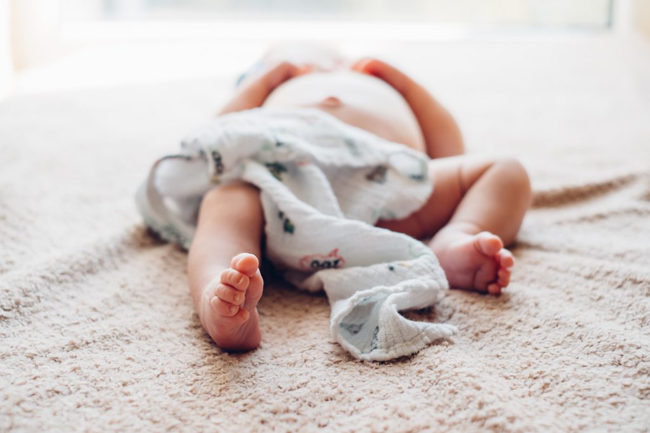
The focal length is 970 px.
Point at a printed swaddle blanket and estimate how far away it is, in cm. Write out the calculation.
Location: (316, 215)
Edges: (191, 134), (454, 326)
Span in the image = √((454 − 191)² + (326 − 134)²) = 326 px
Real span ≈ 27.7 cm
Depth = focal length × real span ÷ span in the image = 970 × 27.7 ÷ 326 = 82.4 cm
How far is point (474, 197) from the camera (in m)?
0.844
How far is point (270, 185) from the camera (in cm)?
80.2
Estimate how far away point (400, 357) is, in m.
0.686
